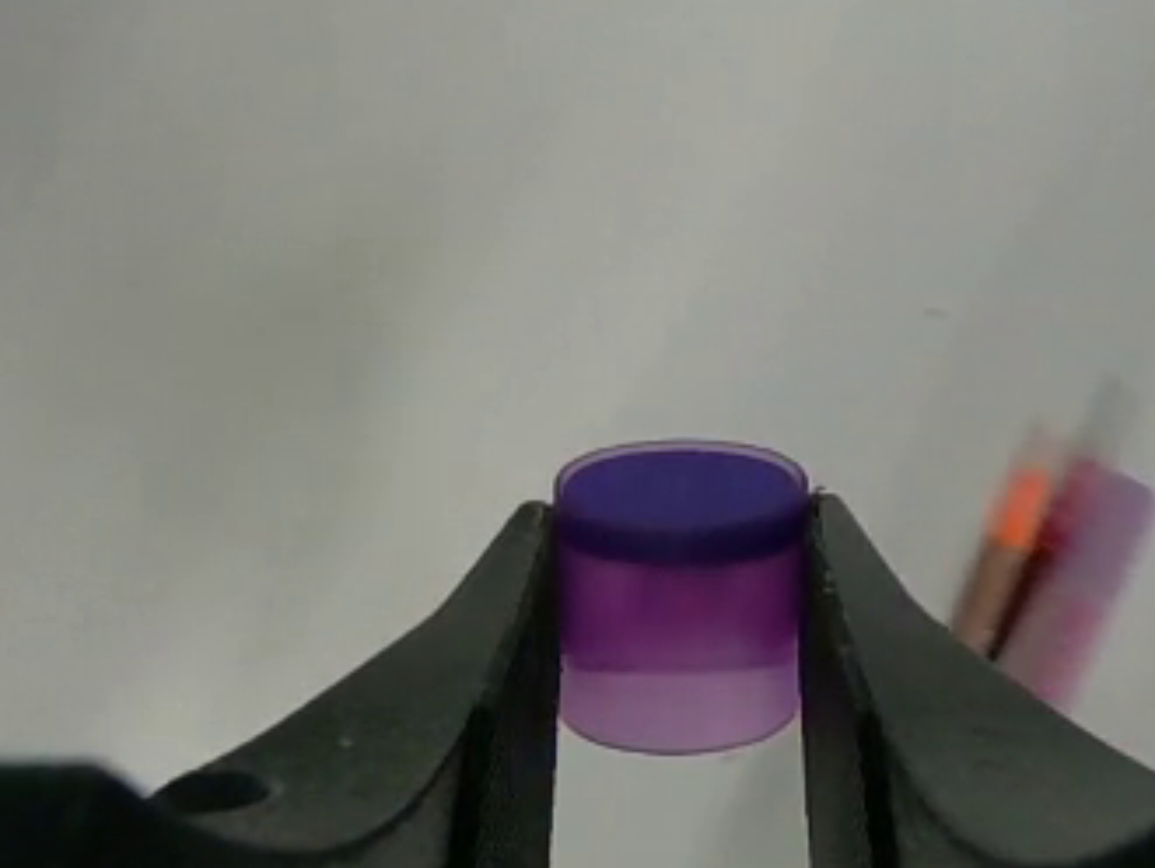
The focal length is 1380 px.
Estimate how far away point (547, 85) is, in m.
0.28
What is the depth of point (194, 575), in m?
0.25
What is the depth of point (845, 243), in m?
0.36
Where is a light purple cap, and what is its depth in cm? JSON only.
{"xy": [677, 533], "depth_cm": 13.0}
